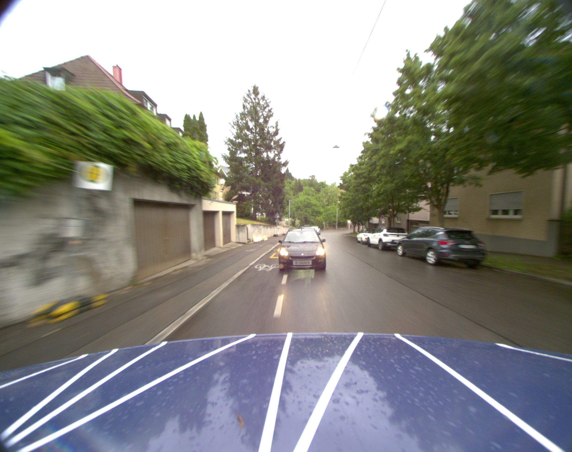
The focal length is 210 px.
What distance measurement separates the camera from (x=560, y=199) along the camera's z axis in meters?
9.43

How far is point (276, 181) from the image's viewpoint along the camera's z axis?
2974 centimetres

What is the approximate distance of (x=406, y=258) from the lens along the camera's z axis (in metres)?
10.8

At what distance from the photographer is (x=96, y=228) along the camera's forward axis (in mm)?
4523

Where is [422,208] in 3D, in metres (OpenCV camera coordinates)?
(13.14, -1.65, 19.79)

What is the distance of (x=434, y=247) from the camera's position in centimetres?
806

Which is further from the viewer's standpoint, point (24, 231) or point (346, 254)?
point (346, 254)

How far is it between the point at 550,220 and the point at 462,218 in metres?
5.43

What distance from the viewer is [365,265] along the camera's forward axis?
27.8ft

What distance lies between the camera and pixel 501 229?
11982 mm

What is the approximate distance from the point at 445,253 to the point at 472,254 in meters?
0.83

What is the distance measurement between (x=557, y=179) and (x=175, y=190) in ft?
53.9

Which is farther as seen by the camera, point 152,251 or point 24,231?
point 152,251

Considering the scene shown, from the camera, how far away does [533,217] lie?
33.8 feet

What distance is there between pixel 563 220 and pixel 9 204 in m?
17.6

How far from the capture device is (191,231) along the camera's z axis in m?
8.96

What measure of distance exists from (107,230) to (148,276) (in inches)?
84.8

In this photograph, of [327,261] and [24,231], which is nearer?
[24,231]

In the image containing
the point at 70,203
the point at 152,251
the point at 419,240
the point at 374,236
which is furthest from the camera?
the point at 374,236

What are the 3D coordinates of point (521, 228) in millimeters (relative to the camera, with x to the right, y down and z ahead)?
(12551, 152, 10859)

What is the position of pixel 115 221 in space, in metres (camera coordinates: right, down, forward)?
(-4.01, -0.10, 5.03)

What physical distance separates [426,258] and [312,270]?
4914mm

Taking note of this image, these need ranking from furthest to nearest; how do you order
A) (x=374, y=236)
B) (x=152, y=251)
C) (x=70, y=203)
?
(x=374, y=236) → (x=152, y=251) → (x=70, y=203)
